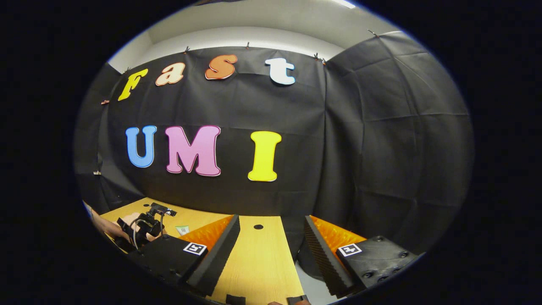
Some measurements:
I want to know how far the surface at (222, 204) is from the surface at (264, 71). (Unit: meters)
Approx. 0.964 m.
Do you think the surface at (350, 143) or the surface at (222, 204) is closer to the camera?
The surface at (350, 143).
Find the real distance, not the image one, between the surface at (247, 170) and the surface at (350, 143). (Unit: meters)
Approx. 0.583 m.
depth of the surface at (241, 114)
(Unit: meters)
Approx. 0.693 m.
